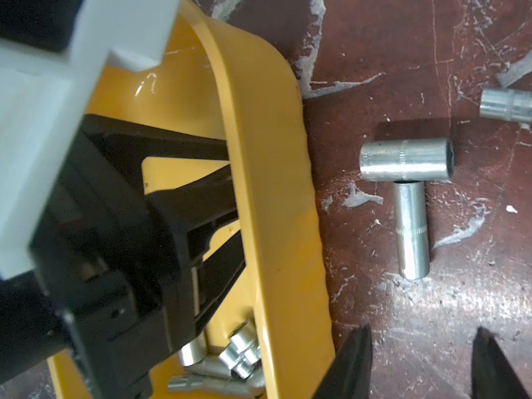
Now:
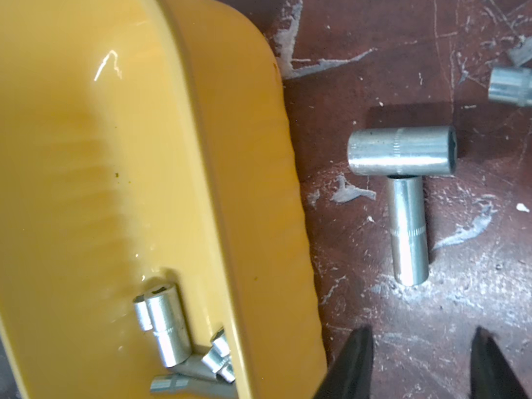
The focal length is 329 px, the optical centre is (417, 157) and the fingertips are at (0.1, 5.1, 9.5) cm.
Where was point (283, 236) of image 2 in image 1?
[300, 239]
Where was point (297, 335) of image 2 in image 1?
[310, 332]
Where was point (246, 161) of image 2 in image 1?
[274, 167]
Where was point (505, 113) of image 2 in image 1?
[495, 127]
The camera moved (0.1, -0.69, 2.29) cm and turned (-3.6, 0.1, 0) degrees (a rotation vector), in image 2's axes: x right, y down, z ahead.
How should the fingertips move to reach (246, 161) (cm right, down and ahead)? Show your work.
Match in image 1: (274, 167)
Lens distortion: small
Corrected for the turn = (274, 167) rotated by (3.6, -0.1, 0) degrees = (273, 146)
Shift in x = 273 - 246 = 27 px
Pixels from centre = 273 - 417 = -144 px
Depth = (focal length * move right - pixels from centre * move ahead) / shift = (329 * 0.1 - (-144) * 2.29) / 27 = (32.9 - (-329.76)) / 27 = 362.66 / 27 = 13.4 cm
Right of the camera = (x - centre x) * depth / focal length = (246 - 417) * 13.4 / 329 = -7.0 cm
Down from the camera = (y - centre y) * depth / focal length = (161 - 157) * 13.4 / 329 = 0.2 cm
Offset = (right, down, depth) - fingertips = (-7.0, 0.2, 13.4) - (0.1, 5.1, 9.5) = (-7.1, -4.9, 3.9) cm
Between the fingers? no
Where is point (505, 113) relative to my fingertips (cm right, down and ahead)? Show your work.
Match in image 1: (495, 127)
Lens distortion: small
Corrected for the turn = (495, 127) rotated by (3.6, -0.1, 0) degrees = (495, 106)
Shift in x = 495 - 505 = -10 px
Pixels from centre = 495 - 417 = 78 px
Depth = (focal length * move right - pixels from centre * move ahead) / shift = (329 * 0.1 - 78 * 2.29) / (-10) = (32.9 - 178.62) / (-10) = -145.72 / (-10) = 14.6 cm
Right of the camera ≈ 3.9 cm
Down from the camera ≈ -1.8 cm
Offset = (right, down, depth) - fingertips = (3.9, -1.8, 14.6) - (0.1, 5.1, 9.5) = (3.8, -6.9, 5.1) cm
Between the fingers? no
